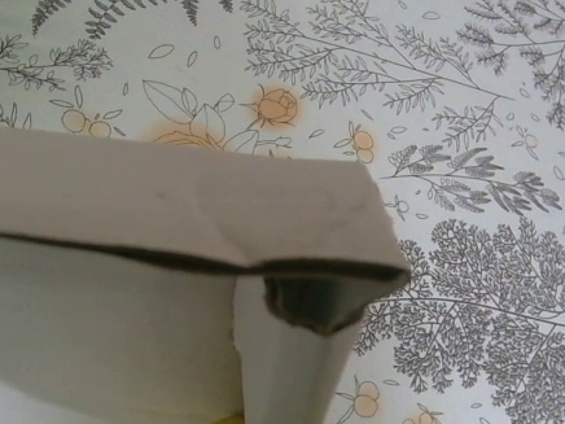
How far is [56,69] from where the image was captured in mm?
202

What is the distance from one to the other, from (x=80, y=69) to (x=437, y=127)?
6.82 inches

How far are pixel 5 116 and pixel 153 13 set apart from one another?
0.258 ft

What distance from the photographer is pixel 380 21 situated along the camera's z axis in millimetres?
274

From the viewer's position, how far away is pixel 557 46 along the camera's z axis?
322mm

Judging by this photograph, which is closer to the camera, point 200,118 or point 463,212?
point 200,118

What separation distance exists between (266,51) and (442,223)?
0.12m

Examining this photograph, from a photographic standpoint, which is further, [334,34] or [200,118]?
[334,34]

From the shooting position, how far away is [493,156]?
27.7 cm

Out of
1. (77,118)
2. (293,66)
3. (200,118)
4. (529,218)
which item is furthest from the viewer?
(529,218)

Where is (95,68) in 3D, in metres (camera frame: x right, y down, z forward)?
(-0.077, -0.059, 0.208)

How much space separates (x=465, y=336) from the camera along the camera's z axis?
0.781ft

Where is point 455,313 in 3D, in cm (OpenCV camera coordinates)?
(8.1, 4.8, 23.9)

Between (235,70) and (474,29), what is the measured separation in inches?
5.95

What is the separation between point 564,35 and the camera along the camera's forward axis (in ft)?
1.07

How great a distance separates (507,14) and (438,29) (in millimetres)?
55

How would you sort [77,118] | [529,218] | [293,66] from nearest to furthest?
[77,118] < [293,66] < [529,218]

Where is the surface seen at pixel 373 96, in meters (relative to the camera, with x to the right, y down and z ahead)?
(0.045, -0.057, 0.258)

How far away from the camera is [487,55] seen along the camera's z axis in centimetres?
29.7

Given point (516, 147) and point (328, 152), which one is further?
point (516, 147)

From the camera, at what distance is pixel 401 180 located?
0.818 feet

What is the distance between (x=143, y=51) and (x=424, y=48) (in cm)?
14.9

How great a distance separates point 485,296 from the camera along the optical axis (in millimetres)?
249
